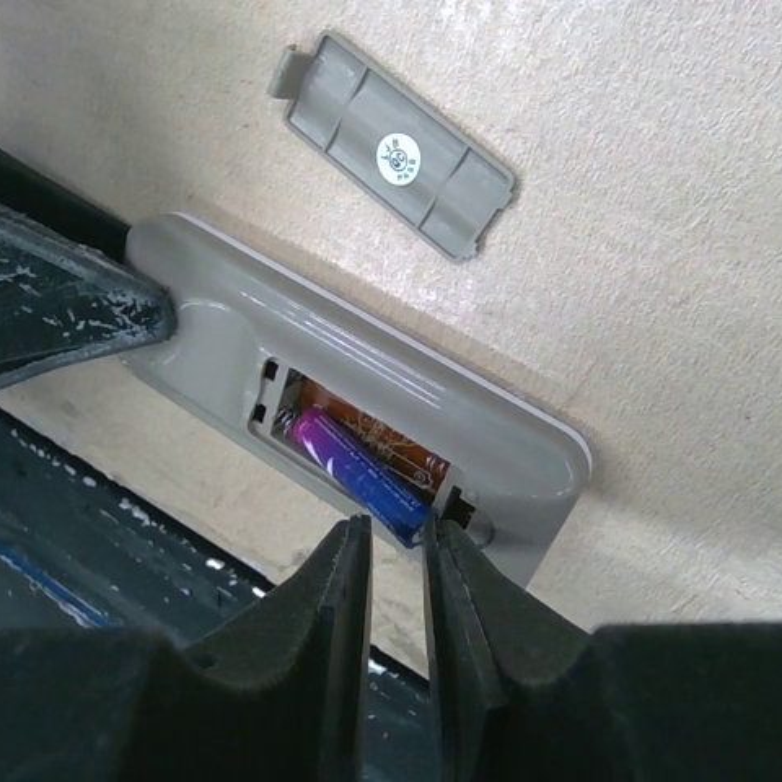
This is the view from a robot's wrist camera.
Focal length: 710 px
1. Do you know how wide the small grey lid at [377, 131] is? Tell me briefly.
Approximately 24 mm.
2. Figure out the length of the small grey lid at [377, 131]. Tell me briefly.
close to 61 mm
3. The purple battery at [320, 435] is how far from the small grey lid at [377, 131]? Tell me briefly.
About 72 mm, straight-line.
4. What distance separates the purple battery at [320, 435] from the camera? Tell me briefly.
Approximately 172 mm.
